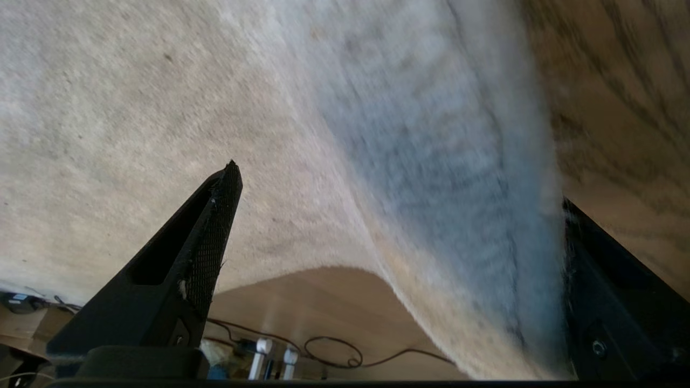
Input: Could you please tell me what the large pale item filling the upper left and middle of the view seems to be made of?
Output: Soft, fleecy fabric
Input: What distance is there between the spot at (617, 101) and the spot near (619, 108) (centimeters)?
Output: 0.6 centimeters
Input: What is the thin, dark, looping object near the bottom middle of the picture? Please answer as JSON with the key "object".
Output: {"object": "cable"}
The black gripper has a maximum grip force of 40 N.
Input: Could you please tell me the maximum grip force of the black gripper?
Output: 40 N
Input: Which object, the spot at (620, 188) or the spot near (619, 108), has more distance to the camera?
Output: The spot at (620, 188)
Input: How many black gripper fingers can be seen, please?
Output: There are two black gripper fingers.
